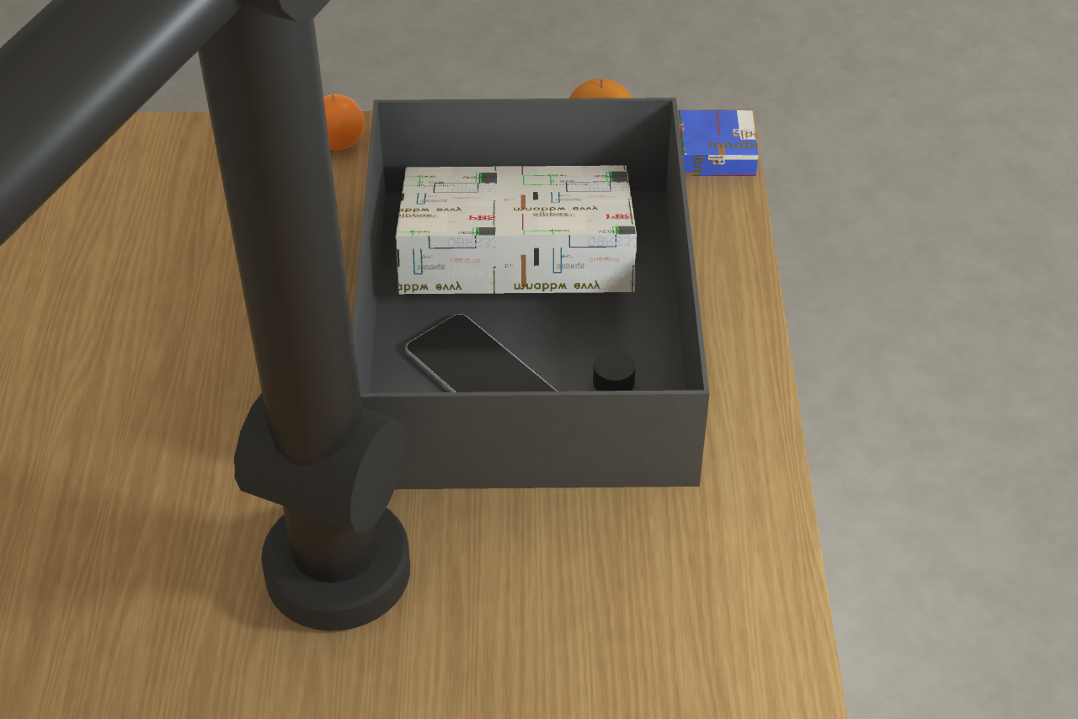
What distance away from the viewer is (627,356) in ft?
5.017

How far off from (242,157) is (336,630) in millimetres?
472

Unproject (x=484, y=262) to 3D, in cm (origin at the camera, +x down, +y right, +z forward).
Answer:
(-9.0, -5.0, 153.8)

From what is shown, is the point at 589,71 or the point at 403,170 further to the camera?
the point at 589,71

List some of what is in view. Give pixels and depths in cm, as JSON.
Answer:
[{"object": "box", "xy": [515, 230], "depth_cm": 153.4}]

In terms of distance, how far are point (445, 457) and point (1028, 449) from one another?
142.9 centimetres

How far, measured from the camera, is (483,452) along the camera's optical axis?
4.655 feet

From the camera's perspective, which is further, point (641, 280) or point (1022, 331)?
point (1022, 331)

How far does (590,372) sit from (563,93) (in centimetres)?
174.3

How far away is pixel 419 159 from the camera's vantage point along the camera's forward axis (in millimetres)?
1694

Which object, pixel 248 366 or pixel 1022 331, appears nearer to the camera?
pixel 248 366

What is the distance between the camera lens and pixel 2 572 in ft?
4.563

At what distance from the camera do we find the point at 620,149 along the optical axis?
1.687m

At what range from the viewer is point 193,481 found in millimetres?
1460

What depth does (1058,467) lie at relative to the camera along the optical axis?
2.551 meters

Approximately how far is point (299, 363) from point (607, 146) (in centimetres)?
62.1

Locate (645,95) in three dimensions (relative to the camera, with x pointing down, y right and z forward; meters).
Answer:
(-0.510, 0.206, 3.203)

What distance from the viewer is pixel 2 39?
3.333 m
